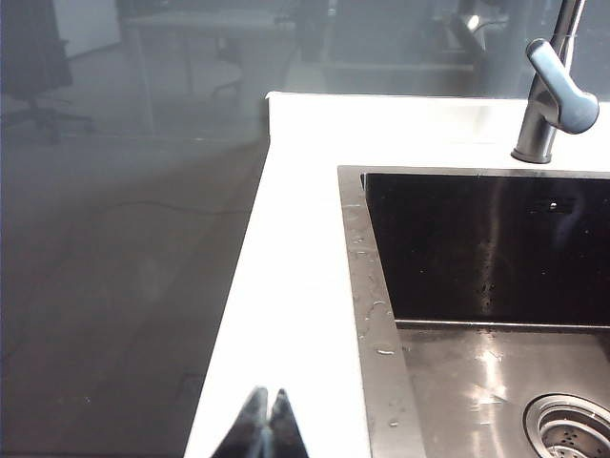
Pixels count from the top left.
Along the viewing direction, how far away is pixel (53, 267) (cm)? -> 72.6cm or so.
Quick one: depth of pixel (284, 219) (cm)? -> It's roughly 37.5cm from the lens.
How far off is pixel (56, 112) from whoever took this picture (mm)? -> About 602mm.
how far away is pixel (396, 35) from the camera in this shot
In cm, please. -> Roughly 55.4cm.
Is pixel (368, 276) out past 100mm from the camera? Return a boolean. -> true
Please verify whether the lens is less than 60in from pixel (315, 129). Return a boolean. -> true
